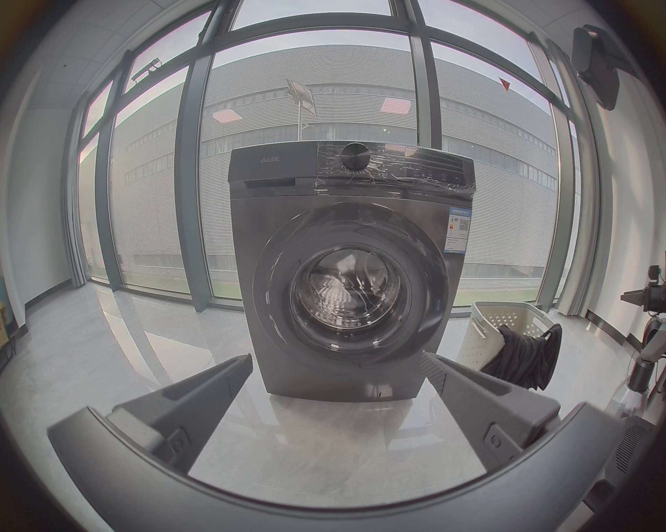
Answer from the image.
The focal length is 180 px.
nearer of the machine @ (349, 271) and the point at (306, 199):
the point at (306, 199)
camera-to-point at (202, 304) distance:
1.117m
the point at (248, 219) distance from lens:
0.390m
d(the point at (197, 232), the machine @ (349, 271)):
1.166m
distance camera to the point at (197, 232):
1.047m
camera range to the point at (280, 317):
0.458m
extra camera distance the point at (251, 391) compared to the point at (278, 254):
0.194m
